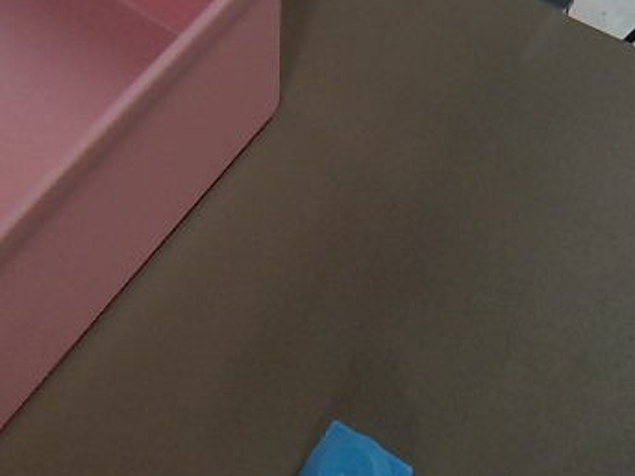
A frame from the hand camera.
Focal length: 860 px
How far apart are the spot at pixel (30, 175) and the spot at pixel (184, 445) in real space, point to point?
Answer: 5.3 in
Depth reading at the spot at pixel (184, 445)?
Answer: 12.5 in
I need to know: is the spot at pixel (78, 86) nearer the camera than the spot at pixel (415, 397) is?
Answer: nope
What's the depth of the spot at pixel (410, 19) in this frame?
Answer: 15.6 in
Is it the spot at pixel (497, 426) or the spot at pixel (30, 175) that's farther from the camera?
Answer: the spot at pixel (30, 175)
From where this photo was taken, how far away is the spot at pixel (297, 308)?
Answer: 13.4 in
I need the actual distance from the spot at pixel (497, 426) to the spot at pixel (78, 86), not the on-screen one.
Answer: 9.1 in
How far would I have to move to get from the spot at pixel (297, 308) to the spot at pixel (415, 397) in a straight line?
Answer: 2.3 in
